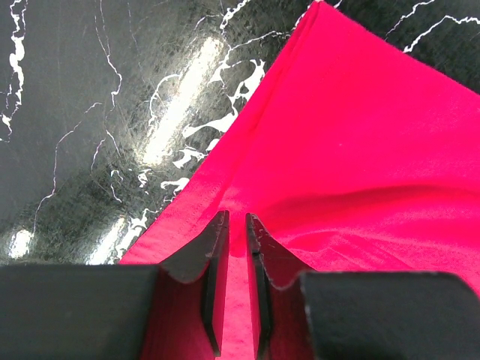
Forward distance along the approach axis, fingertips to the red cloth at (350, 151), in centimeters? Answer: 3.0 centimeters
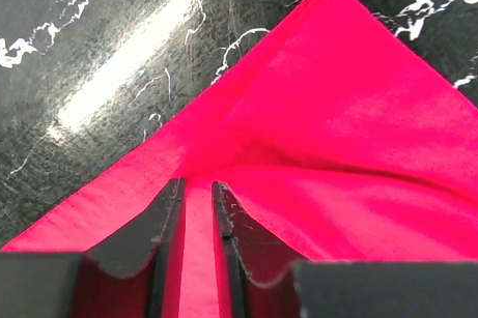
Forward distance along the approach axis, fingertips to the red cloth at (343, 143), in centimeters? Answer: 5.1 centimeters
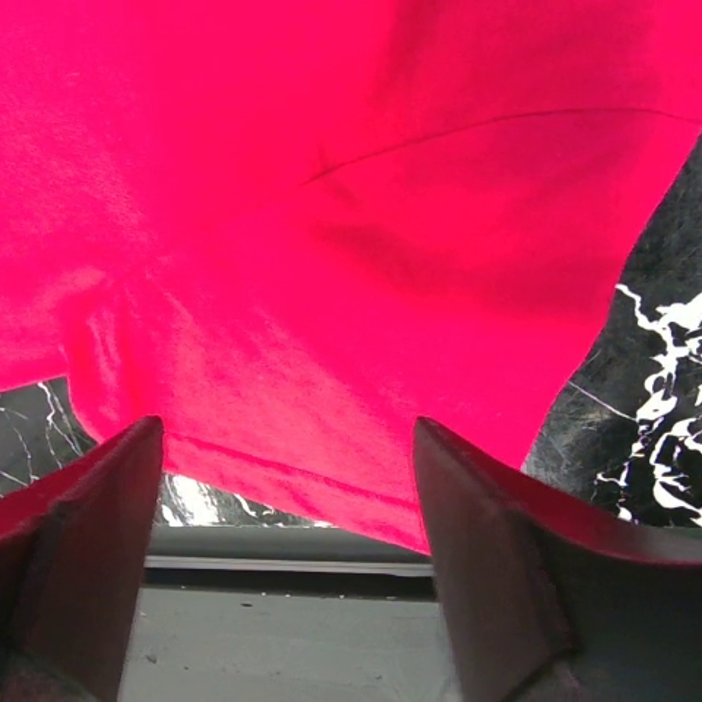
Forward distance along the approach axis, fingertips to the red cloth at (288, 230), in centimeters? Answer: 6.8 centimeters
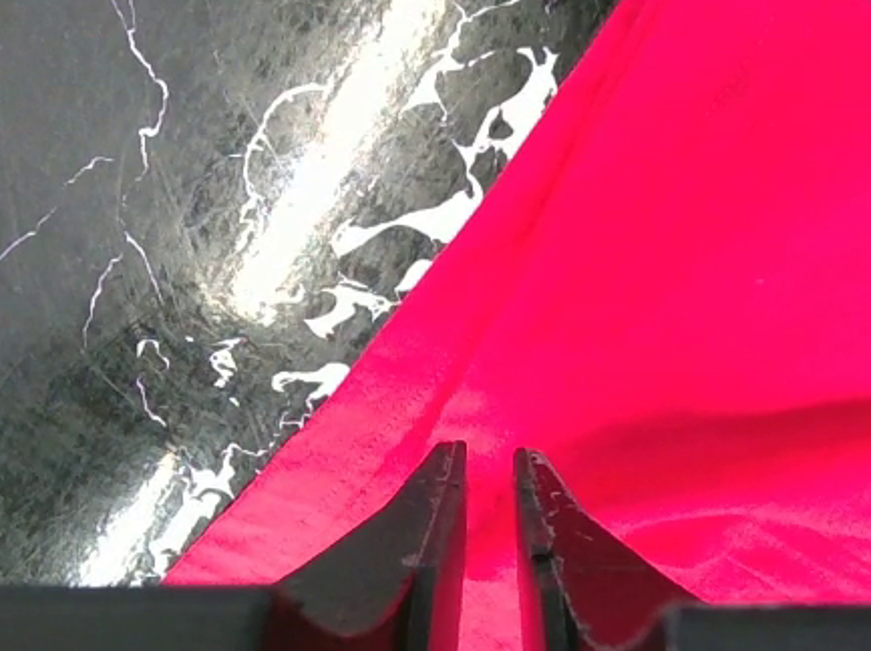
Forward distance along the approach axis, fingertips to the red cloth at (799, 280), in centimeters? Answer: 2.9 centimeters
